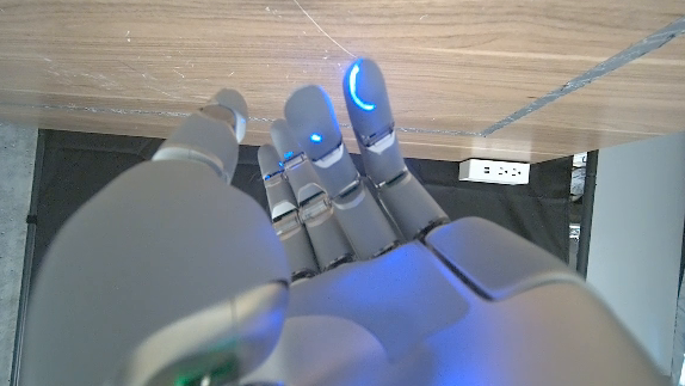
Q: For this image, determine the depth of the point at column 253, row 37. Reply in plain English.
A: Approximately 9.3 inches.
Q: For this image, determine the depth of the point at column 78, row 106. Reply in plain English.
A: Approximately 20.1 inches.
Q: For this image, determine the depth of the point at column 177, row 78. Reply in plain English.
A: Approximately 13.3 inches.
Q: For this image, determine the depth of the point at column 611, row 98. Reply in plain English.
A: Approximately 11.5 inches.
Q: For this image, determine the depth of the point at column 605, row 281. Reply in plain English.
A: Approximately 23.7 inches.
